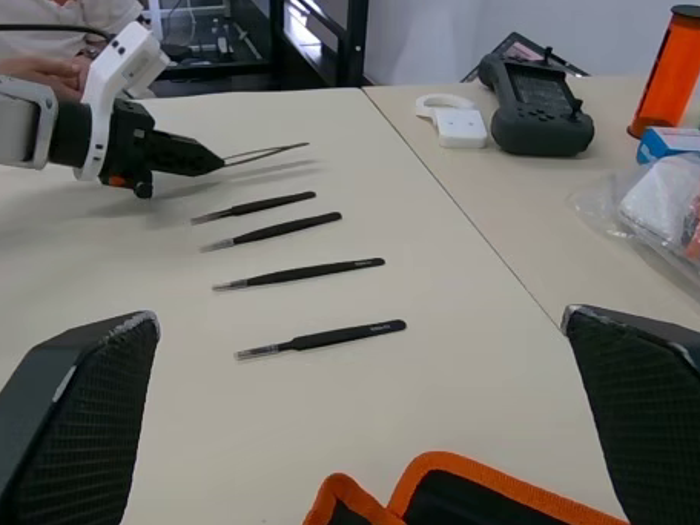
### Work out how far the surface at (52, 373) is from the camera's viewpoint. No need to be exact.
Looks like 3 inches.

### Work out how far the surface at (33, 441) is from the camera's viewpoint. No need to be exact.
Looks like 2 inches.

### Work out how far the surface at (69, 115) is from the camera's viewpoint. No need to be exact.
Looks like 16 inches.

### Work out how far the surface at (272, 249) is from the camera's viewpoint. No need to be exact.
Looks like 17 inches.

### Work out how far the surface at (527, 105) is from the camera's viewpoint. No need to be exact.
Looks like 24 inches.

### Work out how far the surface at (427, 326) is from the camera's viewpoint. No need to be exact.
Looks like 15 inches.

